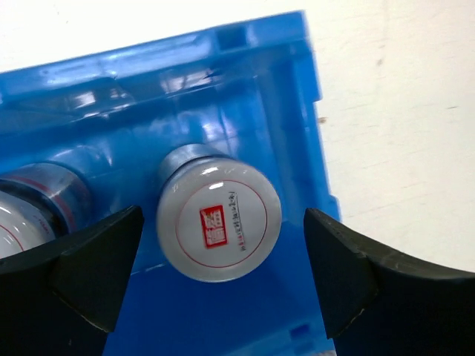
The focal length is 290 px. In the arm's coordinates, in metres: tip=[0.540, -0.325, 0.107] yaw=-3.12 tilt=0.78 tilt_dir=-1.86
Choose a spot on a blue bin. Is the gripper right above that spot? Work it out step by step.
Blue bin: at (233, 88)
Going straight down, the gripper lands at: (221, 213)
Error right in the image: about 0.029 m
Error up in the image: about 0.074 m
Image right, in the arm's axes = (cos(yaw), sin(yaw)) = (cos(-3.12), sin(-3.12)) = (-1.000, -0.022)
Image up, in the arm's axes = (-sin(yaw), cos(yaw)) = (0.022, -1.000)
Move = error right * image right + error up * image up = 0.029 * (-1.000, -0.022) + 0.074 * (0.022, -1.000) = (-0.027, -0.075) m
Goal = tip + move = (0.540, -0.325) + (-0.027, -0.075) = (0.513, -0.400) m
Length of the move = sqrt((-0.027)^2 + (-0.075)^2) = 0.080 m
Lined up (within 0.02 m)? 0.080 >= 0.02, so no
